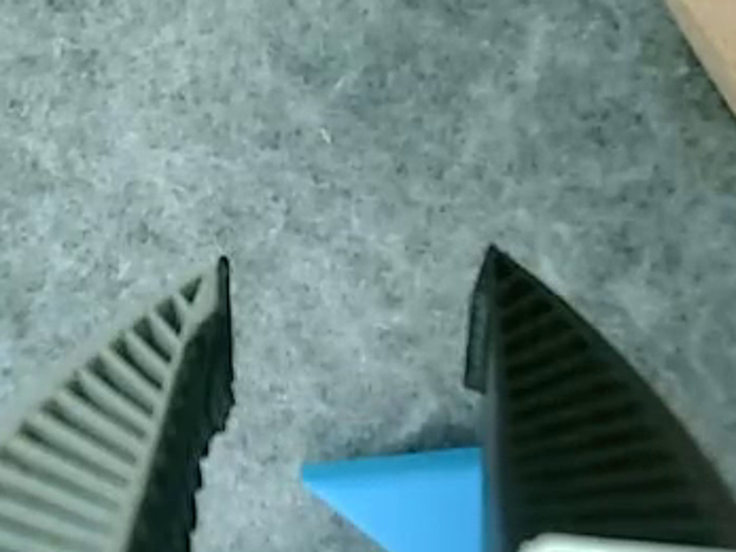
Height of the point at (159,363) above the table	5.8 centimetres.
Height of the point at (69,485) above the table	7.6 centimetres.
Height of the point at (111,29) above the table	0.0 centimetres.
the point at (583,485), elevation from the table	8.0 centimetres.
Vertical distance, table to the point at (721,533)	8.6 centimetres.
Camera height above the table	15.9 centimetres.
